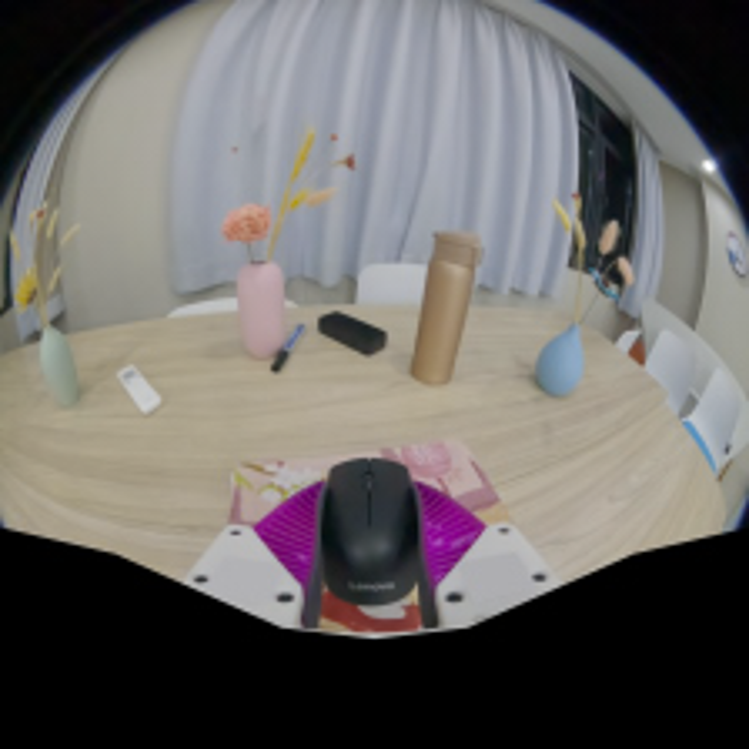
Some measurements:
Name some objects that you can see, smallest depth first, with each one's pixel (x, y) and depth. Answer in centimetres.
pink floral book: [453, 469], 29.1 cm
pink flower: [252, 222], 29.8 cm
white remote control: [132, 379], 33.3 cm
brown bottle: [449, 285], 34.0 cm
pink vase: [262, 282], 36.4 cm
blue vase: [560, 366], 39.1 cm
black case: [339, 326], 49.2 cm
white chair: [222, 305], 60.4 cm
white chair: [379, 282], 97.6 cm

